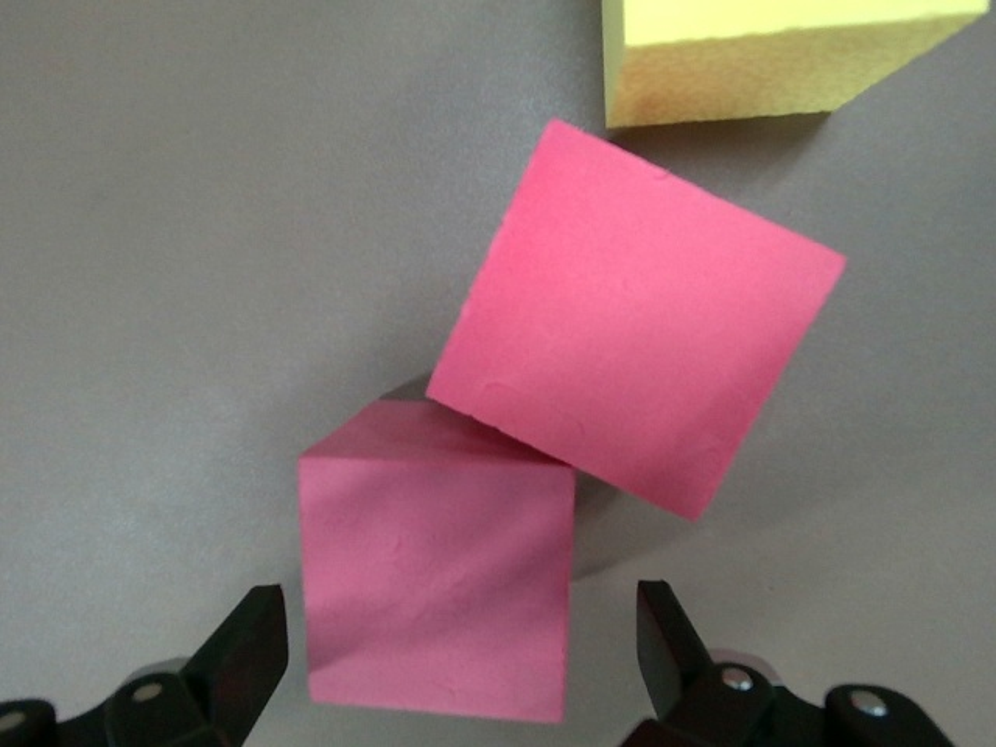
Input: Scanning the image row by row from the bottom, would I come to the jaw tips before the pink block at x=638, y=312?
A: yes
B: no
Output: A
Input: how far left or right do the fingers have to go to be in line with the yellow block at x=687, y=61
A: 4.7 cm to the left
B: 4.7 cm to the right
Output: B
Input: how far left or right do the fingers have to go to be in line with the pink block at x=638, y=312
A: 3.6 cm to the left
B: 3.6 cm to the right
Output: B
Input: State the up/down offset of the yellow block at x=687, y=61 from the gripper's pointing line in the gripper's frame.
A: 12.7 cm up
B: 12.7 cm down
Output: A
